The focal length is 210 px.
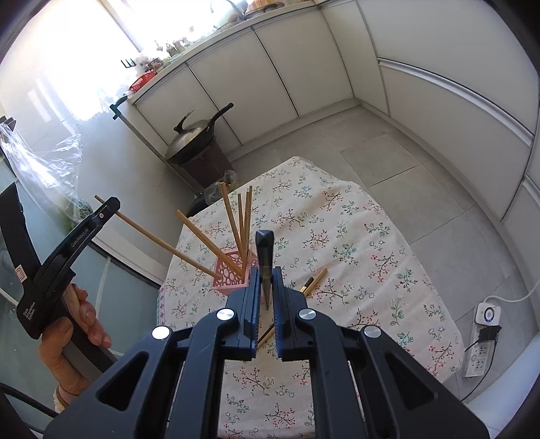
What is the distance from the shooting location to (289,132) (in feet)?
4.148

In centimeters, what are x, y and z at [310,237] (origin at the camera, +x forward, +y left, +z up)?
(43.6, -9.3, -3.1)

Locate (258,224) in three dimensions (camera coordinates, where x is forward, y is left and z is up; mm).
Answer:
(519, 20, -2)

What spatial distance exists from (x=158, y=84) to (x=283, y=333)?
1.306 metres

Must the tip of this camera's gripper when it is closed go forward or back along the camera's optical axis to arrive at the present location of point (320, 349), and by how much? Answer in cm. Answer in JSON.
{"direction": "back", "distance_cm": 7.1}

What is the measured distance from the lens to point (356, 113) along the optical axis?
110.3cm

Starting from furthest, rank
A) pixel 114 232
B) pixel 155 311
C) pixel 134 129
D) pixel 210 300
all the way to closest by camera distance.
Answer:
pixel 134 129, pixel 155 311, pixel 114 232, pixel 210 300

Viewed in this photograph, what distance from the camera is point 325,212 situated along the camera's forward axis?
459mm

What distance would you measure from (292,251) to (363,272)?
0.157 m

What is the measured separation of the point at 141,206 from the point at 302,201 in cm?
71.5

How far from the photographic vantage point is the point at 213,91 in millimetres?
975

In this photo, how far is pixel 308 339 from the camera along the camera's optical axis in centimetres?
6.8

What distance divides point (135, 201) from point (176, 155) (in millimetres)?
306

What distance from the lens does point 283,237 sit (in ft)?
1.541

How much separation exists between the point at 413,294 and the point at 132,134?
4.170 ft

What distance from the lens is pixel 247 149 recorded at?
1311 millimetres

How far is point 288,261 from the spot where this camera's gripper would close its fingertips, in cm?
30.4

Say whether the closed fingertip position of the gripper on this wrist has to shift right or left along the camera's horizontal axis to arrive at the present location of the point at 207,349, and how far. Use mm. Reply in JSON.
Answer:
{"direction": "left", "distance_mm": 21}

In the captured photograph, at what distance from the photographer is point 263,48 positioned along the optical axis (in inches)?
32.52

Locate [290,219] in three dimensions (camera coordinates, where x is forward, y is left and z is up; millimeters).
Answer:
(480, -56, 8)

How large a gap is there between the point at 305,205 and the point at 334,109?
103.1 cm

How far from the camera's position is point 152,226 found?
82.7cm

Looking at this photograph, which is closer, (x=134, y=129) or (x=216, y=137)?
(x=134, y=129)

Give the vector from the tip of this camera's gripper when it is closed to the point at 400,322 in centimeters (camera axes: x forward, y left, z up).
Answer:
(12.5, -21.4, -12.3)

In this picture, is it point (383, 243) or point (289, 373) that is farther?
point (383, 243)

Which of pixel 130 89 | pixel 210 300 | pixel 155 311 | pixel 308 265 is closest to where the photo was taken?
pixel 308 265

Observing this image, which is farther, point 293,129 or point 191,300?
point 293,129
